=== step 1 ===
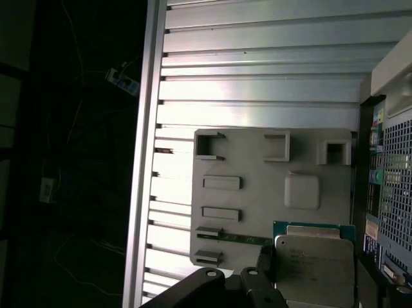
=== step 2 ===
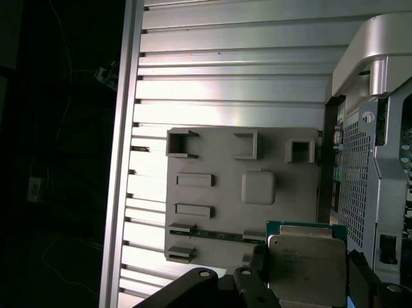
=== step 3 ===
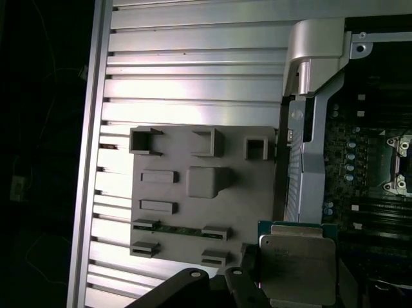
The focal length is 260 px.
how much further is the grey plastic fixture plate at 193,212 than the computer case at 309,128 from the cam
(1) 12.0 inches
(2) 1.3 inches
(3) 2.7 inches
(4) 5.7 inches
4
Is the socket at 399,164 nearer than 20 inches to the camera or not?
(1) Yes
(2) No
1
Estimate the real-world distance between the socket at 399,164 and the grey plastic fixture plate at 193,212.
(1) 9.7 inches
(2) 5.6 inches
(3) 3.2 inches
1
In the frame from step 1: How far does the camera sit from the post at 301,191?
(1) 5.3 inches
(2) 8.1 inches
2
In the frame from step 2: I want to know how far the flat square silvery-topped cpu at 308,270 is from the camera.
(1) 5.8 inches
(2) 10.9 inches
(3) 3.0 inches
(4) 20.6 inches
1
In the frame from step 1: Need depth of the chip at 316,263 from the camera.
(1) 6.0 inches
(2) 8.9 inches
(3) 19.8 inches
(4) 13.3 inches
1
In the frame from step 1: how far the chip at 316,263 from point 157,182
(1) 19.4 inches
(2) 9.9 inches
2
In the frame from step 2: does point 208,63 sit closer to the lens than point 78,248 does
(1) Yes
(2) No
1
